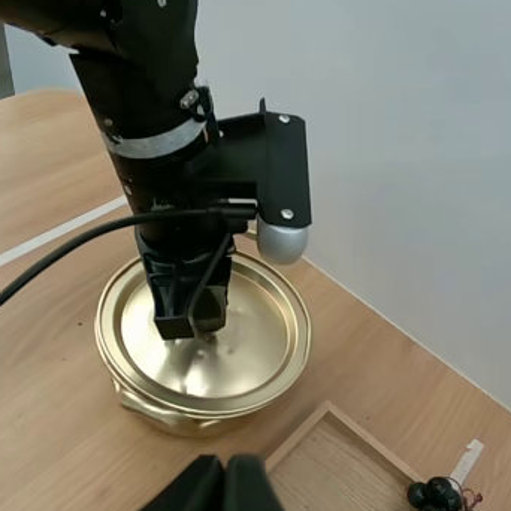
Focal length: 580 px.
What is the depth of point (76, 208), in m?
0.610
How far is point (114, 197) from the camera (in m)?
0.634
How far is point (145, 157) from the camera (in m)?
0.308
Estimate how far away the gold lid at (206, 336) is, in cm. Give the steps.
Actual size ≈ 16.6 cm
Edge pixels: (98, 343), (310, 330)
Size in the image = √((310 - 98)² + (343 - 330)²) = 212 px
Depth = focal length × actual size / size in the image = 580 × 16.6 / 212 = 45.4 cm
